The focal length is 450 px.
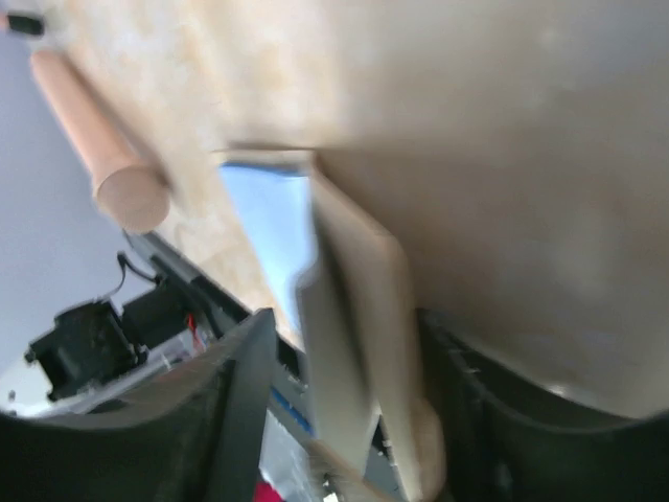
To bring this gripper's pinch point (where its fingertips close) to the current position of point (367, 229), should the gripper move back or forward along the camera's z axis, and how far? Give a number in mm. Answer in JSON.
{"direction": "back", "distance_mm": 25}

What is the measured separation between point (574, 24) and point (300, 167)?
9.9cm

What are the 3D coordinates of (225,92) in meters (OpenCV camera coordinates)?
(-0.045, -0.065, 0.187)

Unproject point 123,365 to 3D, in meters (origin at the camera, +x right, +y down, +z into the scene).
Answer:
(-0.216, 0.118, 0.473)

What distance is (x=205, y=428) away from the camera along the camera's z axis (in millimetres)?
74

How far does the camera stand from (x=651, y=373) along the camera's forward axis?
0.089 meters

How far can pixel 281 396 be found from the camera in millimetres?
395

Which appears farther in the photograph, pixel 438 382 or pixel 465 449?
pixel 438 382

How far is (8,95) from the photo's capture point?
640mm

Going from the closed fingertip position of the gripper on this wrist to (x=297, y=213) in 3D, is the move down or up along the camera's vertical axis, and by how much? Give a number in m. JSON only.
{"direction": "up", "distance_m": 0.035}

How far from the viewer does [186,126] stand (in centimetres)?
24.7

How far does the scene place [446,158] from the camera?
10.6 cm

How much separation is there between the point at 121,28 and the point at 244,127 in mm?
126

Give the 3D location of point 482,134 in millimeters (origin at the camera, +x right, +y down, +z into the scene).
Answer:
(32, -25, 95)

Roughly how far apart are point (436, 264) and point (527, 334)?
31mm

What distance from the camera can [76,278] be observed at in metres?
0.757

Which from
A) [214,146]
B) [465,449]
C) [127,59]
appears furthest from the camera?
[127,59]

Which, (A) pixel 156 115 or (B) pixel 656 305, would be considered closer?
(B) pixel 656 305

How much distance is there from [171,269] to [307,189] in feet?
1.424

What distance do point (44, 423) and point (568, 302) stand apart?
0.097m

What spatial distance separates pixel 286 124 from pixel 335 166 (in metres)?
0.027

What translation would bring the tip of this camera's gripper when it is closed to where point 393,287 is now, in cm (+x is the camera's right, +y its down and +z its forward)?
(1.3, -1.2, -2.6)

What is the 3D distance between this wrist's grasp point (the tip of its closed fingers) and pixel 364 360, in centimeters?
2.1

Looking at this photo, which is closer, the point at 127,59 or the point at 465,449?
the point at 465,449

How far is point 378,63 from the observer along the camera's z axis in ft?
0.360

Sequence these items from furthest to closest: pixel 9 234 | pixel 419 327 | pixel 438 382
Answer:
pixel 9 234 → pixel 419 327 → pixel 438 382

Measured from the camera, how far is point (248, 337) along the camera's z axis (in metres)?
0.114
